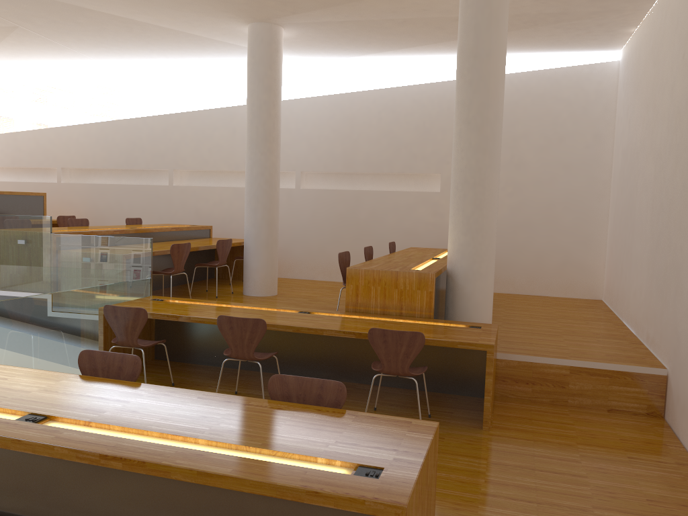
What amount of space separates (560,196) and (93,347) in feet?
19.8

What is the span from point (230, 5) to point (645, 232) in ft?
15.9

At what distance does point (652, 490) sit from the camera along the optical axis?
10.8 ft

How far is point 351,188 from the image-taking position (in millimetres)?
9047

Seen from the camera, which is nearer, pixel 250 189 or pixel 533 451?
pixel 533 451

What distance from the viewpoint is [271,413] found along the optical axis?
8.42ft

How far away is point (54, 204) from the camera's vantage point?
10340 mm

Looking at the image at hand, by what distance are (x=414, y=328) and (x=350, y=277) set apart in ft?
2.85

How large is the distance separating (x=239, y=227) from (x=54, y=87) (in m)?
4.29

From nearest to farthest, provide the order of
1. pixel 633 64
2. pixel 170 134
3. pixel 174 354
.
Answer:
pixel 174 354 → pixel 633 64 → pixel 170 134

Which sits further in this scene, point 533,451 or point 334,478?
point 533,451

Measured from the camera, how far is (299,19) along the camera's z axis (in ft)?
22.4

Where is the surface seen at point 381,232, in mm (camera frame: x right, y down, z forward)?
(557, -379, 8740)

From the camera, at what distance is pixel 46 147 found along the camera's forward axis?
33.8ft

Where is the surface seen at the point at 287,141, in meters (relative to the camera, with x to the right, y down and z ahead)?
(-0.86, -1.77, 9.05)

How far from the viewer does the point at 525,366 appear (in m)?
4.73

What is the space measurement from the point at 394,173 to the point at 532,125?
2.03 meters

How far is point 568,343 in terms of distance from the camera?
5.21 meters

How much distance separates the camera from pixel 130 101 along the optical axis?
991 cm

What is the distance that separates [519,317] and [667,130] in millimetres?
2402

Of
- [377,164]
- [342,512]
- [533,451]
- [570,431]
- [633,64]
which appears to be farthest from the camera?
[377,164]

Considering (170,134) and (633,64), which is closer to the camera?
(633,64)

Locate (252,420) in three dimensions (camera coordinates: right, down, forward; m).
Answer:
(-0.38, 0.68, 2.47)
